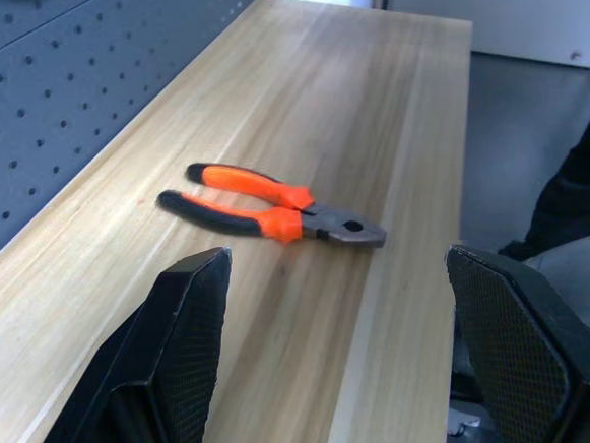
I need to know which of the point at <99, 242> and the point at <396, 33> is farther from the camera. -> The point at <396, 33>.
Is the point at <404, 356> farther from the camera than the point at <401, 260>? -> No.
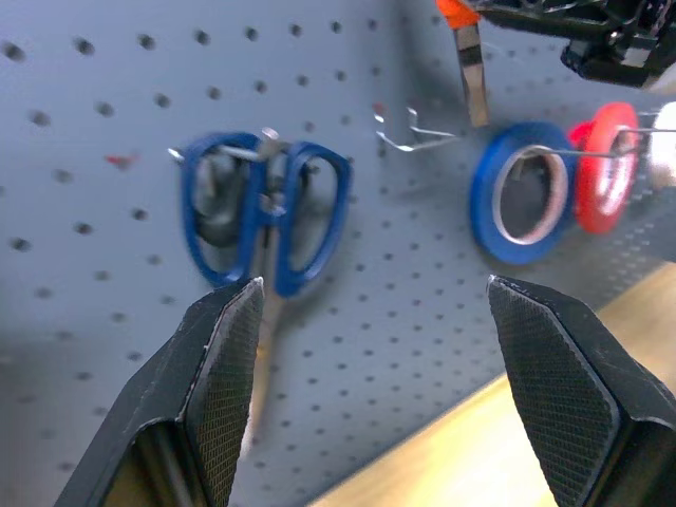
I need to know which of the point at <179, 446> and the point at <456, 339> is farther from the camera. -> The point at <456, 339>.
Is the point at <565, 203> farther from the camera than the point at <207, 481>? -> Yes.
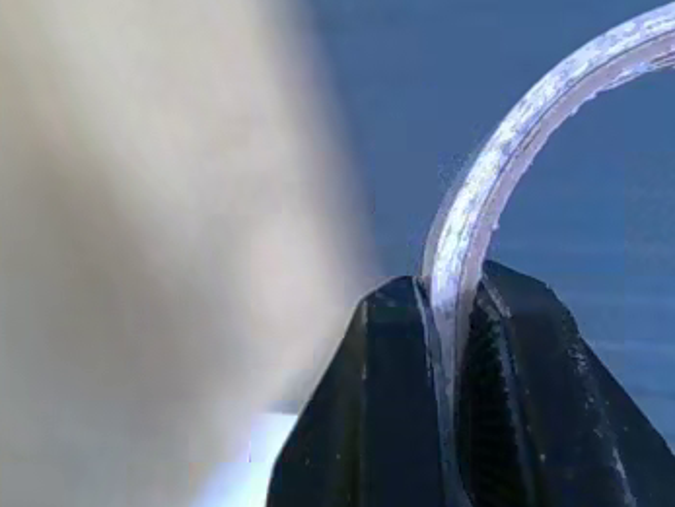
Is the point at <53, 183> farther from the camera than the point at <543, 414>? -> Yes.
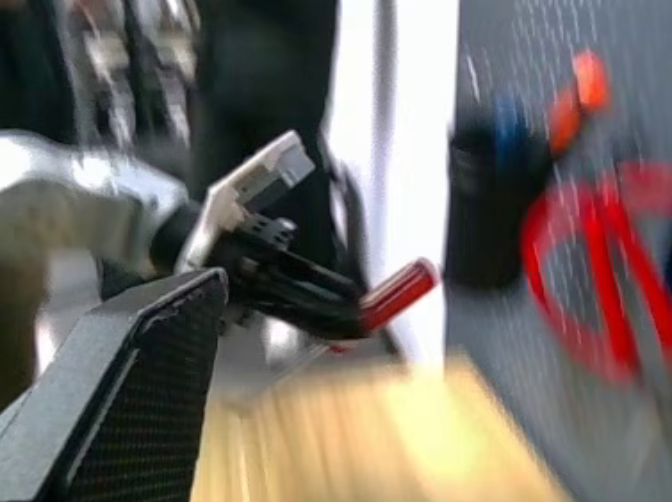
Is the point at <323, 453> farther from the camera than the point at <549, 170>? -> Yes.
